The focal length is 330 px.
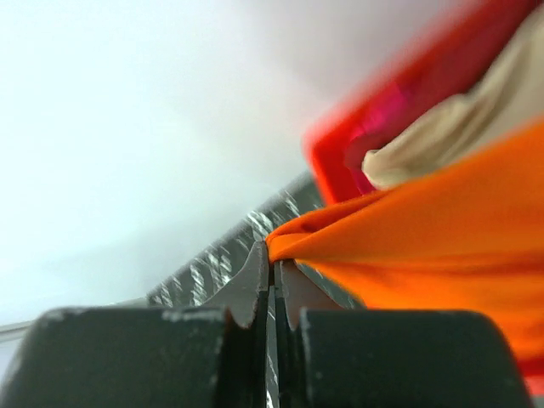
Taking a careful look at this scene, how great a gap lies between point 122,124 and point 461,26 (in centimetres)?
29.0

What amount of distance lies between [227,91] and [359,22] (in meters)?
0.119

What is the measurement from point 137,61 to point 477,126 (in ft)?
0.822

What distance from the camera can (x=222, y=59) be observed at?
24.8 centimetres

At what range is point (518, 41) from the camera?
0.779ft

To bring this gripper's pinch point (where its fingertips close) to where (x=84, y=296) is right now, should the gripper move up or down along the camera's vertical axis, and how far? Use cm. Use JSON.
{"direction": "down", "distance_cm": 17.2}

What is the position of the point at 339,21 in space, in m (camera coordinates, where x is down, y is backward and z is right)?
(-0.142, -0.253, 0.049)

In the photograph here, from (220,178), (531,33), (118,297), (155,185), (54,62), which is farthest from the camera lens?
(118,297)

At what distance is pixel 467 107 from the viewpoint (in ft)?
0.811

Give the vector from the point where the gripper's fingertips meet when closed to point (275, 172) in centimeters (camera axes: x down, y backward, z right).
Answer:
(-6.8, -31.6, 0.2)

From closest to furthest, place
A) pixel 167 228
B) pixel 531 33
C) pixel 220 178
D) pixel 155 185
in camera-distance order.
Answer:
pixel 531 33 → pixel 155 185 → pixel 220 178 → pixel 167 228

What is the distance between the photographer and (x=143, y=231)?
0.499m

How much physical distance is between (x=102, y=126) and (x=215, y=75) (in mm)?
102

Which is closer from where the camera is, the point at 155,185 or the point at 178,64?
the point at 178,64

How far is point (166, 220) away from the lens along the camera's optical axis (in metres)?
0.488

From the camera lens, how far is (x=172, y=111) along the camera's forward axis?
0.283 meters

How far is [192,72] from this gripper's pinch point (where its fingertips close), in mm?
170

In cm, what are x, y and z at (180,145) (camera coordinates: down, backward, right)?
(-6.2, -33.1, -9.4)

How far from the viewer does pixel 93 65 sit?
21.7 centimetres

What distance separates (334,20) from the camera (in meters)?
0.250

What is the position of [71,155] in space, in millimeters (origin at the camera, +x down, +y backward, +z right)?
(-45, -290, -179)

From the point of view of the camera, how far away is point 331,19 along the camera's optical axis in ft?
0.815

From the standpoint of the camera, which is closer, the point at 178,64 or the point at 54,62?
the point at 54,62

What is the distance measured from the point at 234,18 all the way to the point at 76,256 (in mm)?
437

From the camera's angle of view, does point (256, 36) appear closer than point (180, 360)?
No

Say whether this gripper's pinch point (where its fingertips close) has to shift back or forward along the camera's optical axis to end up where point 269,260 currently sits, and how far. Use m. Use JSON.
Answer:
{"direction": "back", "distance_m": 0.027}

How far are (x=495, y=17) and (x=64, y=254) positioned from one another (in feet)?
1.857
